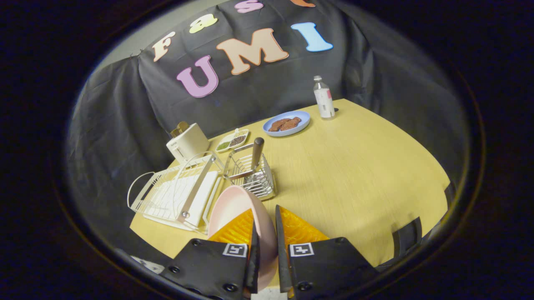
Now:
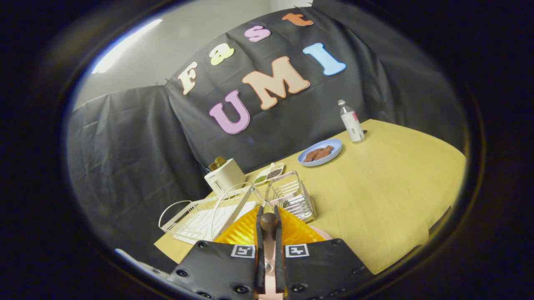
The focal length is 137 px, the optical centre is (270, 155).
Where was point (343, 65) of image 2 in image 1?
[330, 45]
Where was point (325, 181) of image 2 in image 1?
[288, 154]
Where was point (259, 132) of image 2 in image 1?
[226, 96]
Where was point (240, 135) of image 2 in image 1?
[206, 99]
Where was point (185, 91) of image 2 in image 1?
[156, 58]
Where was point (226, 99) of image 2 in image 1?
[196, 64]
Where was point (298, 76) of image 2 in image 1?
[277, 47]
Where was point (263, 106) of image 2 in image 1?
[233, 72]
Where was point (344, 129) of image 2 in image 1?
[315, 103]
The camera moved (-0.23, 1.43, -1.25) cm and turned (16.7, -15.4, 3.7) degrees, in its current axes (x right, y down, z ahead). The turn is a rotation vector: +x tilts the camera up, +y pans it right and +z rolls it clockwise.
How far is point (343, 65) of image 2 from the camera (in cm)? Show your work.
Match in image 1: (330, 45)
Lens distortion: too large to triangulate
Depth ≈ 54.3 cm
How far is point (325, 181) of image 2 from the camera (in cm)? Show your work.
Match in image 1: (288, 154)
Lens distortion: too large to triangulate
Depth ≈ 34.6 cm
